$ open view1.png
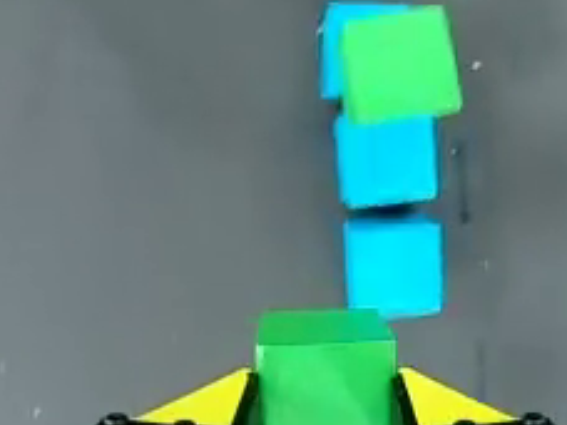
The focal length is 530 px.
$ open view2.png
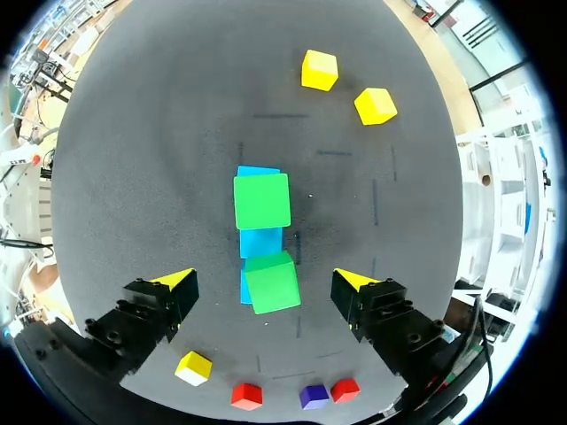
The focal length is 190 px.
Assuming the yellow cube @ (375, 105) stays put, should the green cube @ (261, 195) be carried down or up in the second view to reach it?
up
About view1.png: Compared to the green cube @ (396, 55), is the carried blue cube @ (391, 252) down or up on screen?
down
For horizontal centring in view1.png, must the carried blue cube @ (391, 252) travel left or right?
left
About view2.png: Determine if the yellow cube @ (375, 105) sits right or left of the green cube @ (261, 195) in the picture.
right
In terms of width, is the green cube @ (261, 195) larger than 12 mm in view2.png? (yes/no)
yes
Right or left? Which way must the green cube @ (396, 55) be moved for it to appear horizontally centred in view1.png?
left
